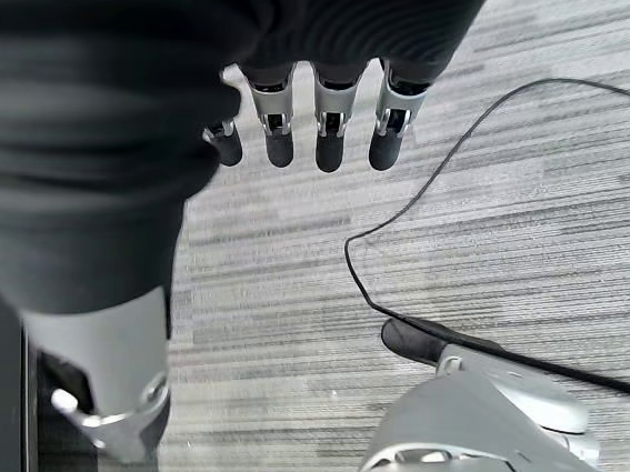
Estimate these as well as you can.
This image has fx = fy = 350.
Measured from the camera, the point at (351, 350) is 0.628 m away.
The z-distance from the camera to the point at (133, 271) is 0.066 m.
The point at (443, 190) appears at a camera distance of 0.631 m.
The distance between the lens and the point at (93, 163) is 0.054 m.
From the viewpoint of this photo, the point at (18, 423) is 0.436 m away.
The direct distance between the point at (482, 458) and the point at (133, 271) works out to 0.176 m.
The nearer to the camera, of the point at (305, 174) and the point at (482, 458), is the point at (482, 458).
